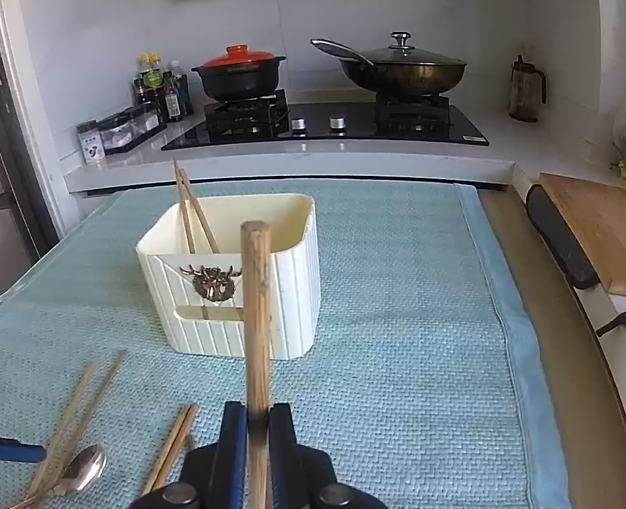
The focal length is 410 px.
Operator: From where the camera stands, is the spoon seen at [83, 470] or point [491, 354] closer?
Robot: The spoon seen at [83, 470].
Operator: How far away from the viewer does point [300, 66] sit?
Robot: 1226 millimetres.
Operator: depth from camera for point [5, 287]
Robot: 1069 millimetres.
